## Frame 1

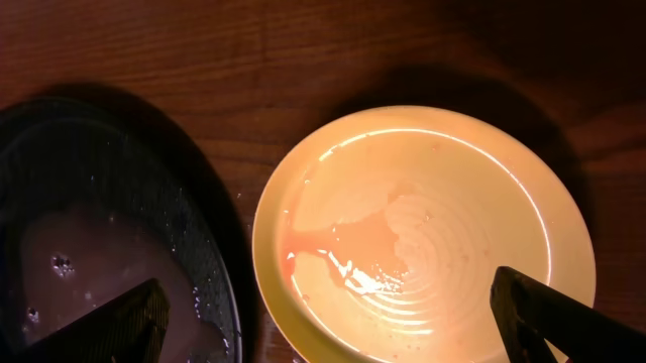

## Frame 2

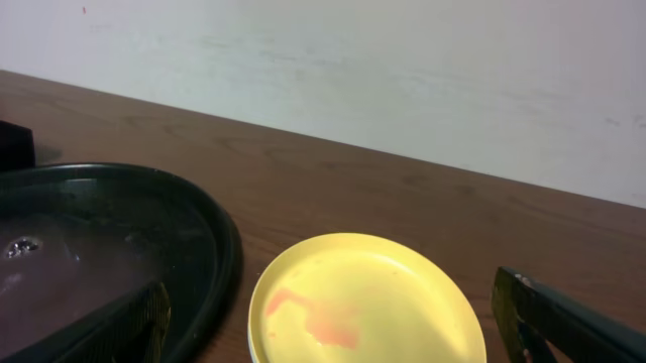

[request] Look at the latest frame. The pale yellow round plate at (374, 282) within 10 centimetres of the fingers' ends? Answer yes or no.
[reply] no
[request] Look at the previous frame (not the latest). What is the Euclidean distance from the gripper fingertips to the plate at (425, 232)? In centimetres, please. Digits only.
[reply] 12.1
